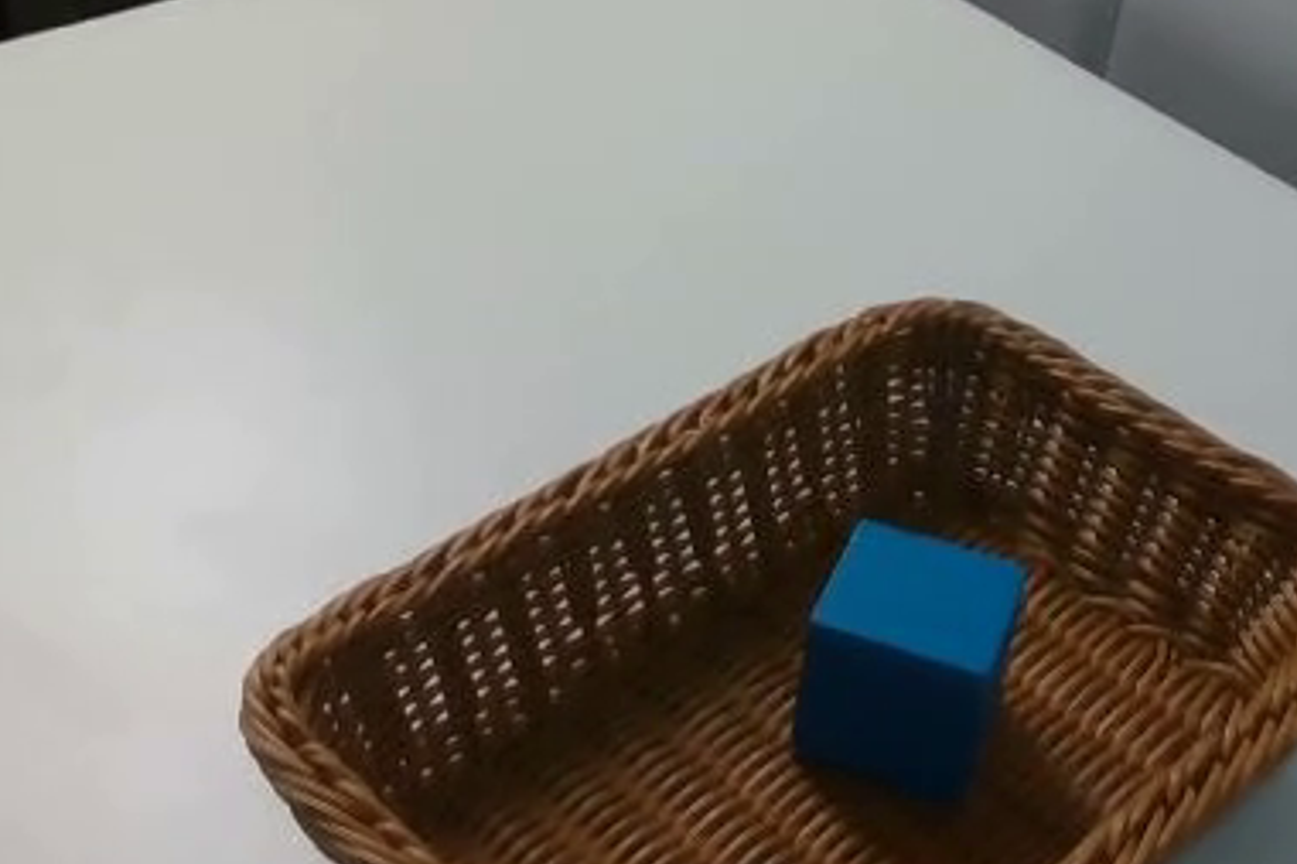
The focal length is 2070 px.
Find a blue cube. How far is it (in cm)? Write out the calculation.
Position in the image: (909, 653)
Endpoints: (871, 781), (937, 537)
Span in the image = √((937 − 871)² + (781 − 537)²) = 253 px
True span ≈ 7.1 cm
Depth = focal length × true span / span in the image = 2070 × 7.1 / 253 = 58.1 cm
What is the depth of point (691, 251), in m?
0.818
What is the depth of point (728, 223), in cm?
83.6
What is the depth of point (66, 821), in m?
0.569
